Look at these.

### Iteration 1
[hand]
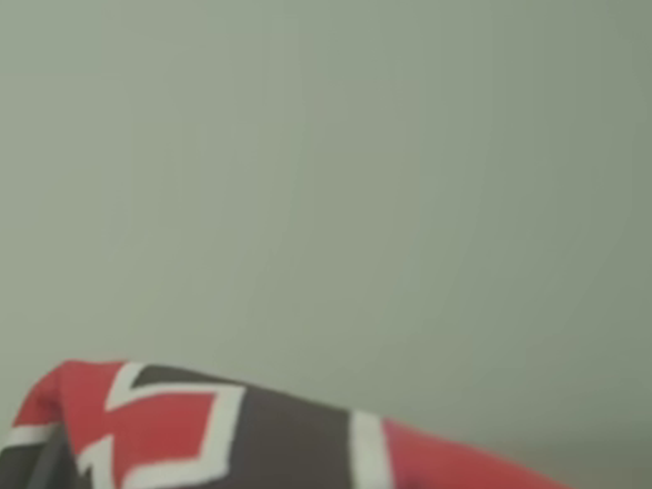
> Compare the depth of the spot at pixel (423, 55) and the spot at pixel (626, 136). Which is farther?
The spot at pixel (626, 136)
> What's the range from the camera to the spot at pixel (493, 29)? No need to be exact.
0.57 metres
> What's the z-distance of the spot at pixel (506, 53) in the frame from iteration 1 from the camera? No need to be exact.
0.58 metres

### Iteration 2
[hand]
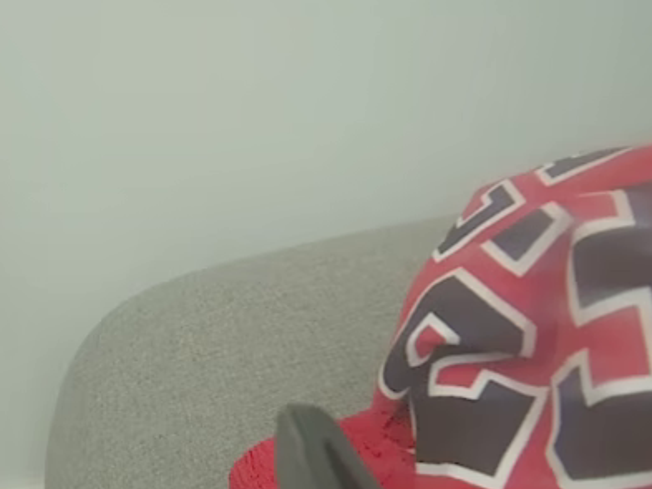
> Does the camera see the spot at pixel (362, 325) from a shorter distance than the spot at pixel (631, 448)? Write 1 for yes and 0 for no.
0
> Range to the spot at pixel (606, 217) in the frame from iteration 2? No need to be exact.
0.19 metres
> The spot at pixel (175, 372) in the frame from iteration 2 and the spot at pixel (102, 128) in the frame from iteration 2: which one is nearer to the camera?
The spot at pixel (175, 372) in the frame from iteration 2
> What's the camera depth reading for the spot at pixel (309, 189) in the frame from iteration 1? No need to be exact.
0.54 metres
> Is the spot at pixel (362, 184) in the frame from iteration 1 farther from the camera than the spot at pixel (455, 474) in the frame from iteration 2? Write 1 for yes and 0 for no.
1
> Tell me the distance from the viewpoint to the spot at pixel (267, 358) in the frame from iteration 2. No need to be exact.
0.37 metres
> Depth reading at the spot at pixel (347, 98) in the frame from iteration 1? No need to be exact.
0.53 metres
